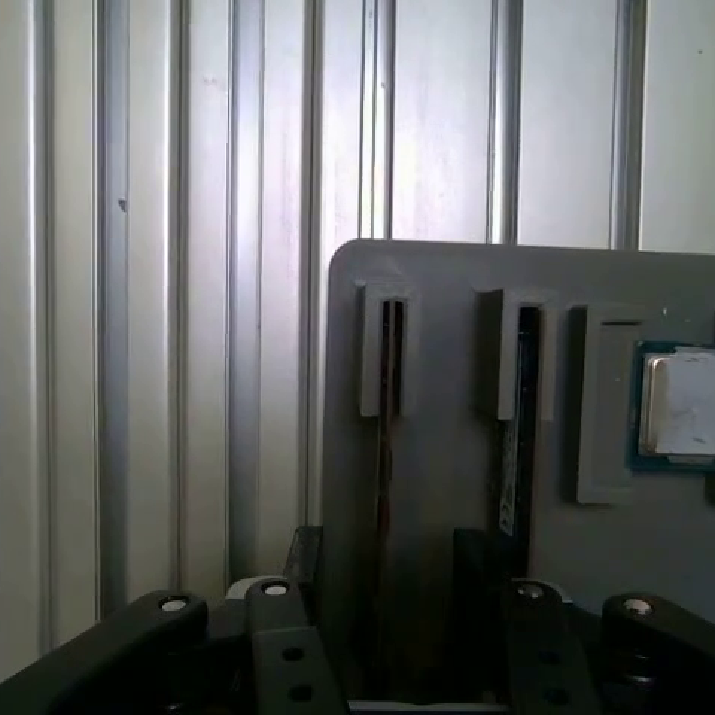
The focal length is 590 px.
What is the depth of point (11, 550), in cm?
17.8
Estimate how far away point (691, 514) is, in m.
0.180
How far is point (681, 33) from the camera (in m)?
0.181
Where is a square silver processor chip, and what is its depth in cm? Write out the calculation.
Position in the image: (696, 388)
Edges: (691, 457), (699, 349)
Size in pixels = √((699 - 691)² + (457 - 349)²) = 108 px
Actual size ≈ 3.1 cm
Distance from the camera = focal length × actual size / size in pixels = 590 × 3.1 / 108 = 16.9 cm
